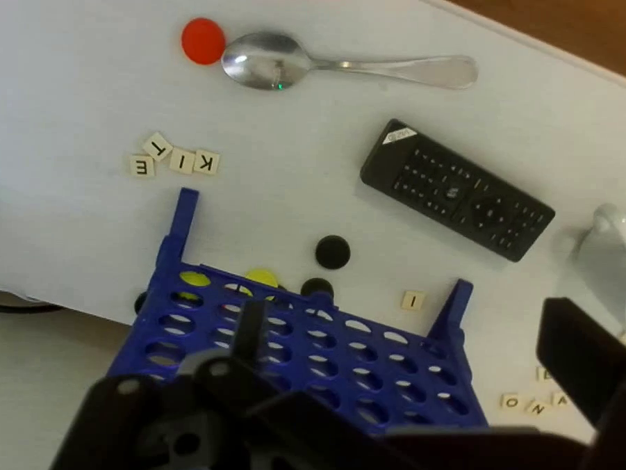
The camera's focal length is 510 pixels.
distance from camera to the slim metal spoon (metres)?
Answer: 0.373 m.
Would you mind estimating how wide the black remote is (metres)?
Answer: 0.055 m.
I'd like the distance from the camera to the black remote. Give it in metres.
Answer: 0.415 m.
